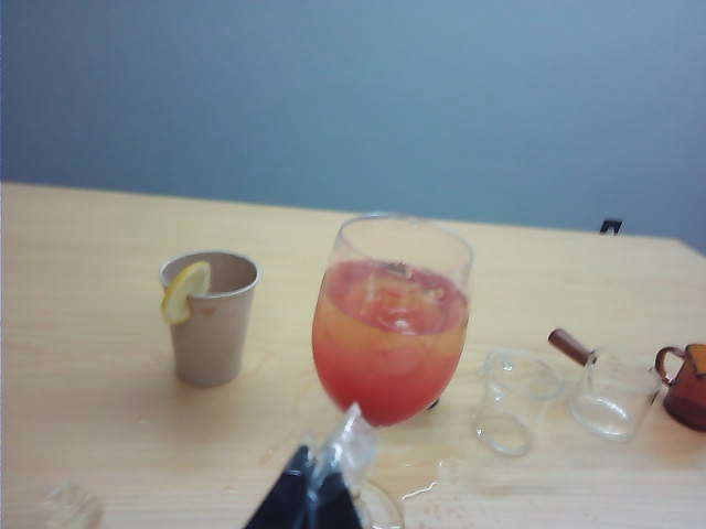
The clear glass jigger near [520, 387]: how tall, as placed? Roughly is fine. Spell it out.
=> five centimetres
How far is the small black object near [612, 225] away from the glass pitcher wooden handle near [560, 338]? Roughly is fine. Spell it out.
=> two hundred three centimetres
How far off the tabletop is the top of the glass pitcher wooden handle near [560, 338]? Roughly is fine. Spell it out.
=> four centimetres
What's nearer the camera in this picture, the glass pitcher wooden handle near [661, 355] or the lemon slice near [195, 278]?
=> the lemon slice
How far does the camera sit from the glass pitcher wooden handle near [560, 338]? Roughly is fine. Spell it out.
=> forty-nine centimetres
